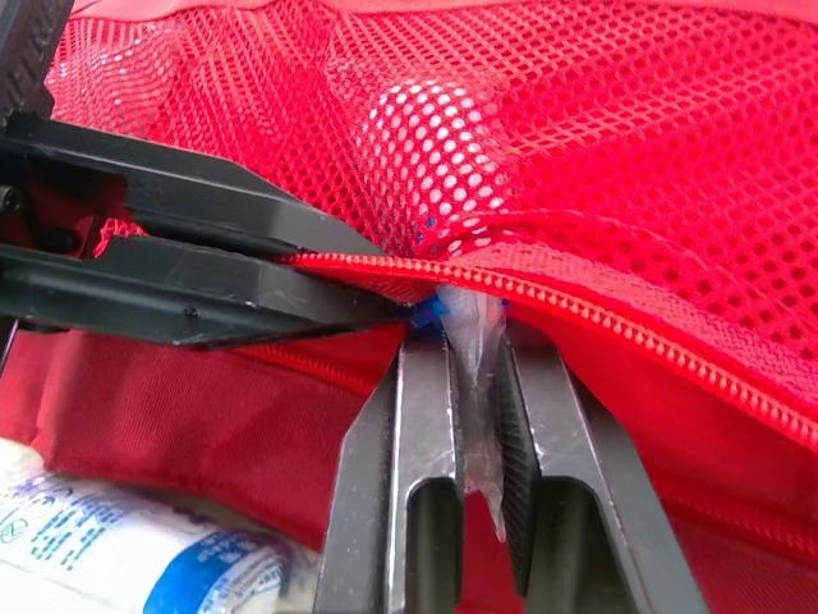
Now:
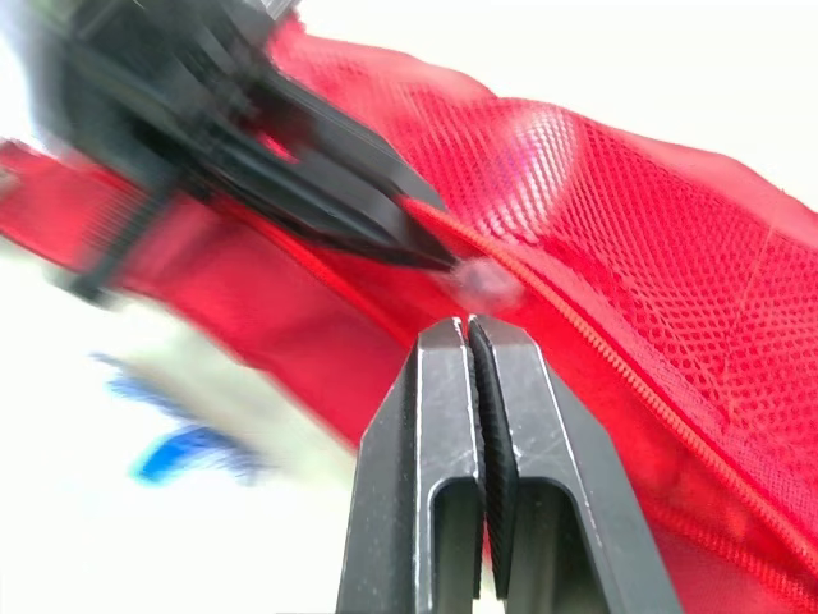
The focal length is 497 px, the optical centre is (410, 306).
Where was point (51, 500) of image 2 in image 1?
out of view
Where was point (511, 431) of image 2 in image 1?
on the gripper
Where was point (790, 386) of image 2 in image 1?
out of view
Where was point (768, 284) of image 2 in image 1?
out of view
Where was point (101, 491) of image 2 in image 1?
out of view
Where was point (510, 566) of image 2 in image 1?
on the gripper
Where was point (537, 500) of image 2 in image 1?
on the gripper
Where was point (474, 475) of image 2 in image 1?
on the gripper
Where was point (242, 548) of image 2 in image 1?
out of view
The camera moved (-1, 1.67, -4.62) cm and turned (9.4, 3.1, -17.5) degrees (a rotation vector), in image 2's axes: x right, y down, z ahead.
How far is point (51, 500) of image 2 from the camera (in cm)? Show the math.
Same point in image 1: out of view, so can't triangulate
Depth by eye ≈ 13.9 cm
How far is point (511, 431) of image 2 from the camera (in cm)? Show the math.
Same point in image 1: it moves with the camera, so can't triangulate
Depth by eye ≈ 6.3 cm
